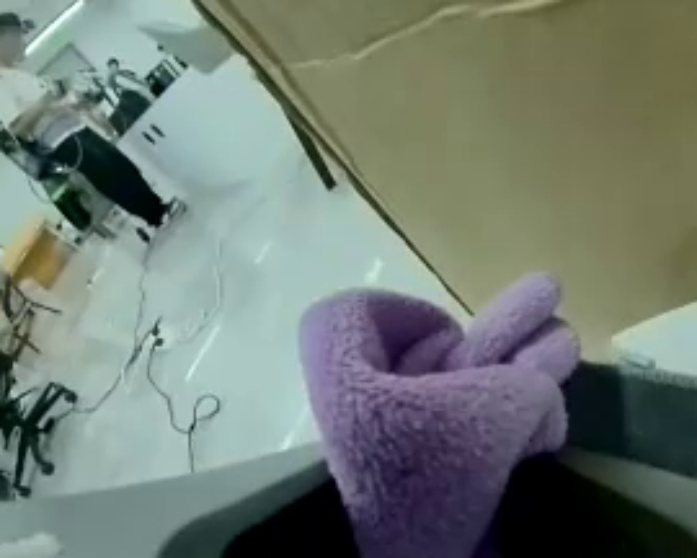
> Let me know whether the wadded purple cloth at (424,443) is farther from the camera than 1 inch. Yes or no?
Yes
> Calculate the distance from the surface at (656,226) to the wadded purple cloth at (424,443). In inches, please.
6.4 inches
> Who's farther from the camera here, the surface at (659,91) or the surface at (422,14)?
The surface at (422,14)
